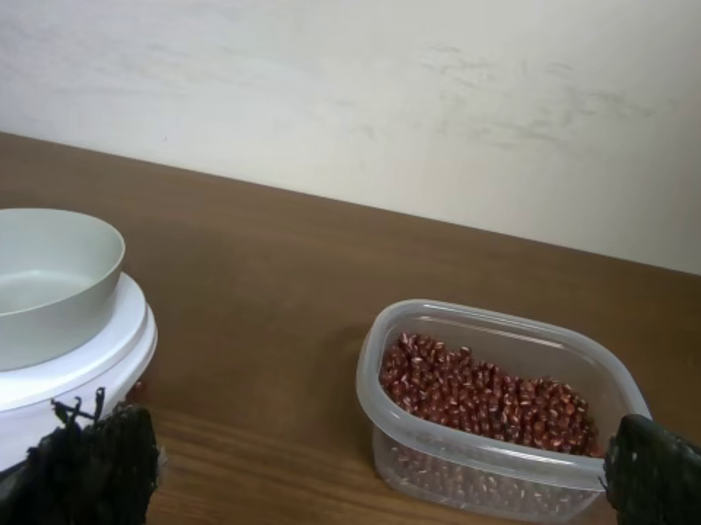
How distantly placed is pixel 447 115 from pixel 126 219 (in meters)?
0.377

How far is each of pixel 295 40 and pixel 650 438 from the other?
569 millimetres

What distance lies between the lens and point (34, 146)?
65.5 centimetres

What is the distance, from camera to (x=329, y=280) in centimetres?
46.2

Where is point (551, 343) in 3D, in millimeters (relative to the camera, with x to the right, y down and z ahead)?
(133, 54, 302)

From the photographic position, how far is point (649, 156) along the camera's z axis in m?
0.534

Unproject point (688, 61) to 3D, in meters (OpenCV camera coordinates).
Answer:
(0.367, -0.218, 0.481)

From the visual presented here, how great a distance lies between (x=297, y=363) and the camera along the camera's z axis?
356 millimetres

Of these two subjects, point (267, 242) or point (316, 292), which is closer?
point (316, 292)

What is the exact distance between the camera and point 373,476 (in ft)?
0.917

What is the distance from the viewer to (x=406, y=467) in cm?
25.2

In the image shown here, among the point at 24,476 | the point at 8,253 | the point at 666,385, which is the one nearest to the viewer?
the point at 24,476

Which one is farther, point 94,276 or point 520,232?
point 520,232

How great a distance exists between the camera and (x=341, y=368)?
357 mm

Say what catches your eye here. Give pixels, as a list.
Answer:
- clear tub (527, 352)

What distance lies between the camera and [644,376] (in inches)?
15.46

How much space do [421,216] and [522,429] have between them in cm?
39.5

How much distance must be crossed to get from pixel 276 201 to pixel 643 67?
0.449m
